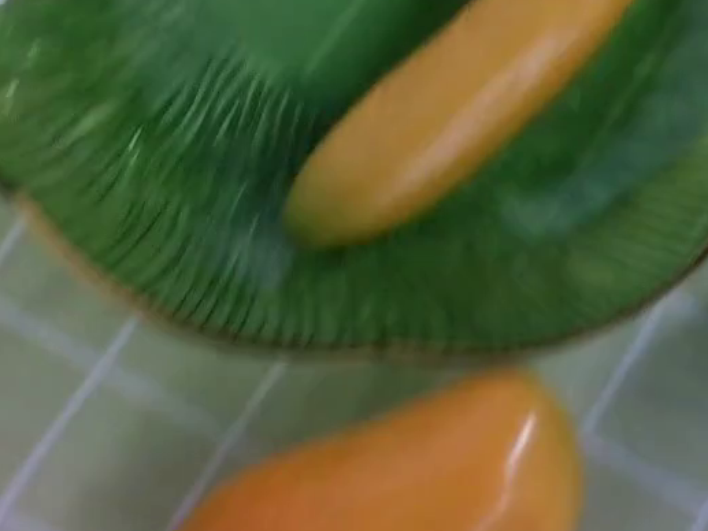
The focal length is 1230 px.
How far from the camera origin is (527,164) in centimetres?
32.9

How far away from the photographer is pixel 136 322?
1.156ft

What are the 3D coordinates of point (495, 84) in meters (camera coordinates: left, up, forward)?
(-0.033, 0.044, 0.295)

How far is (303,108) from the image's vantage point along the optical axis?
0.351 m

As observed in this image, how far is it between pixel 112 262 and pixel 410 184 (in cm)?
7.2

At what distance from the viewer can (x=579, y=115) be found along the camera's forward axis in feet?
1.079

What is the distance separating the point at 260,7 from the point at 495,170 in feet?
0.291

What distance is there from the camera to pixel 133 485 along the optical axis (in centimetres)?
34.6

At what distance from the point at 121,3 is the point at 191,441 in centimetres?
12.7

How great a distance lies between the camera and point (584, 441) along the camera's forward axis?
33.7cm

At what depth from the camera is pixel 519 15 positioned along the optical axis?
0.296 m

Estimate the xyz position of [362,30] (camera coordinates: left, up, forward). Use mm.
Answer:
(-2, 68, 357)

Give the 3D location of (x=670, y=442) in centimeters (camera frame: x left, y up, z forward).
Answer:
(-8.6, -4.9, 33.4)

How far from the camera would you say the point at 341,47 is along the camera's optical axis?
0.357m

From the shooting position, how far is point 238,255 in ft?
1.048

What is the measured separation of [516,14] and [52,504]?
0.178 m

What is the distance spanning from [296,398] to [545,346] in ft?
0.265

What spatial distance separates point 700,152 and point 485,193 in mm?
58
